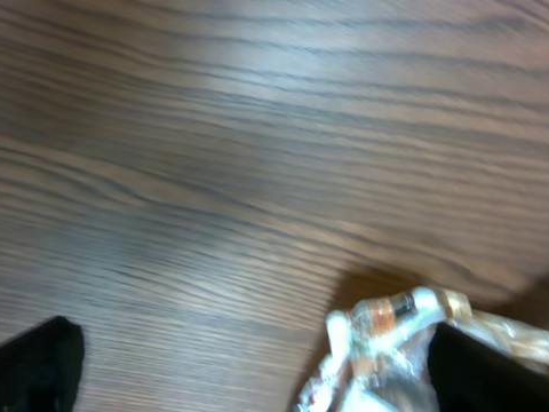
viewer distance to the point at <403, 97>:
184 mm
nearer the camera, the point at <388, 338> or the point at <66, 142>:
the point at <66, 142>
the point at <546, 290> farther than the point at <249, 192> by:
65 mm
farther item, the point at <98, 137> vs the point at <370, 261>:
the point at <370, 261>
